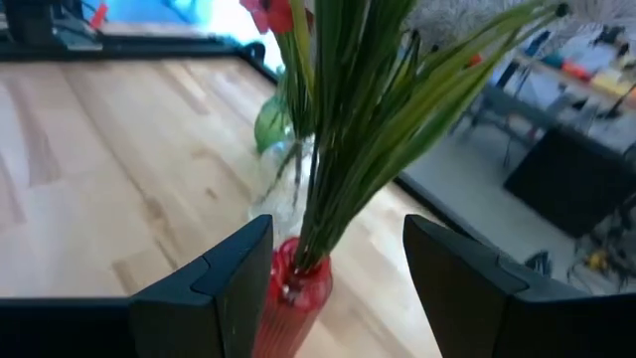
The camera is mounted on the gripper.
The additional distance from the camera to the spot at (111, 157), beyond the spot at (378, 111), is 27 centimetres.
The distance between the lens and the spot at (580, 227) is 218 centimetres.
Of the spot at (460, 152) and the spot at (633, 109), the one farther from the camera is the spot at (460, 152).
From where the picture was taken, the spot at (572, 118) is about 254 centimetres away.
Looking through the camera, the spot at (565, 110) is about 256 centimetres away.
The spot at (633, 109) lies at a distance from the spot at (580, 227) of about 80 centimetres.
